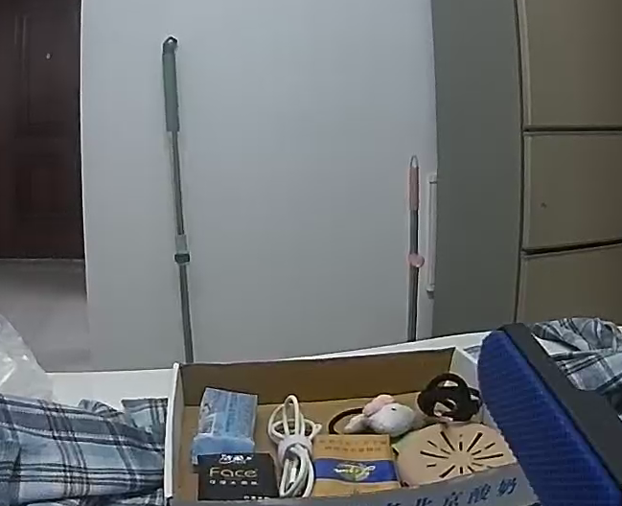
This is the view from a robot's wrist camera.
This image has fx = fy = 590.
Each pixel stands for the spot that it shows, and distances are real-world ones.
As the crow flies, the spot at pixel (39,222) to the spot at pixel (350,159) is 3.085 m.
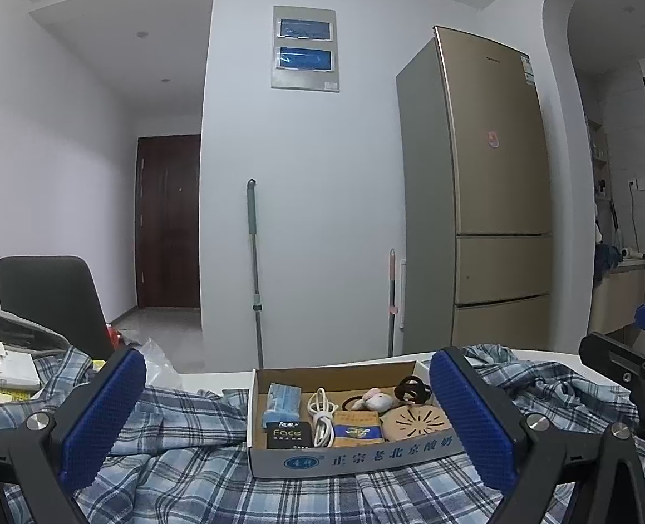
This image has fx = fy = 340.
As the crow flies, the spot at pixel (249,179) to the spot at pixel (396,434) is 1.322 m.
